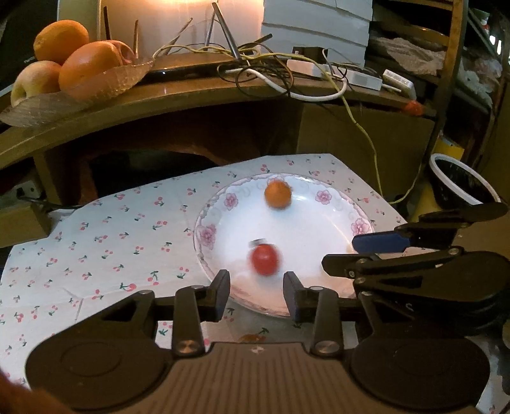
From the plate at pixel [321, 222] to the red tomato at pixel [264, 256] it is 9cm.
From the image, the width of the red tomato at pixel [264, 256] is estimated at 2cm.
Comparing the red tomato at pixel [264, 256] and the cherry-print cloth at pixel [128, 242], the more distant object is the cherry-print cloth.
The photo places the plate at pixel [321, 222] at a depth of 26cm.
